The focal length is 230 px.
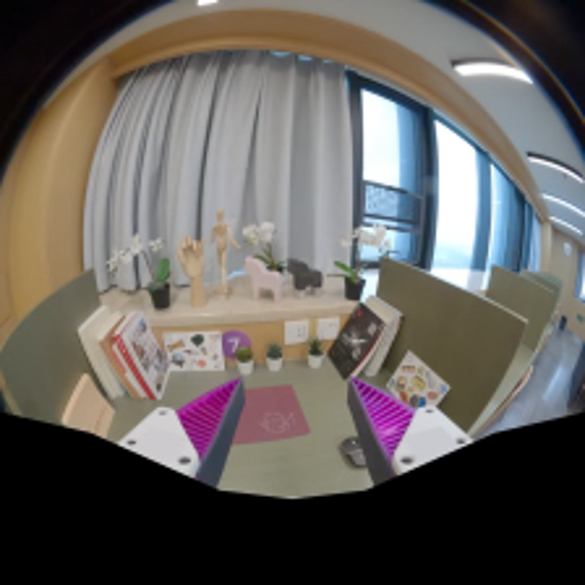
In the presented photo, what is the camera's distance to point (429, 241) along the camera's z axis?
145.5 centimetres

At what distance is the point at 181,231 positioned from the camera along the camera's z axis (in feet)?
2.897

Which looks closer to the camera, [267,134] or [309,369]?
[309,369]

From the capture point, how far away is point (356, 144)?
1100 millimetres

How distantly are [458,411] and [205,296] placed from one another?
2.941 feet

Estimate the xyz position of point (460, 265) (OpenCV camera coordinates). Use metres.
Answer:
(1.611, -0.256, 1.742)

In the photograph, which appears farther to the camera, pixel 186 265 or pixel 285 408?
pixel 186 265

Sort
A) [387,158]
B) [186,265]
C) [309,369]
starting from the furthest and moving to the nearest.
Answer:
[387,158] > [309,369] > [186,265]

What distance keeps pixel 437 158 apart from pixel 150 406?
213.2cm

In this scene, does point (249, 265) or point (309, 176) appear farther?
point (309, 176)

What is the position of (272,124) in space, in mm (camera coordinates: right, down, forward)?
(-100, -838, 911)

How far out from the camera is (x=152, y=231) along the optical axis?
926 mm

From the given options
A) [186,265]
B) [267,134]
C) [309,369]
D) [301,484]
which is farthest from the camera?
[267,134]

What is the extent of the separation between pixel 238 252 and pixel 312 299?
476mm

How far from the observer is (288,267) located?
32.88 inches

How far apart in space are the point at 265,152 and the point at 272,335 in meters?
0.844

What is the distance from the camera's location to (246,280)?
42.16 inches

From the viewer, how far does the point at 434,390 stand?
1.699 ft

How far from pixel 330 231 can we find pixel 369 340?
64.1 cm

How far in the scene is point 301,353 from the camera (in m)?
0.858

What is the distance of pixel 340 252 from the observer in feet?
3.881

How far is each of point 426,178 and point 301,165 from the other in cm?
100.3

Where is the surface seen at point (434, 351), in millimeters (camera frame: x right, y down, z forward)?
(413, 173, 556)
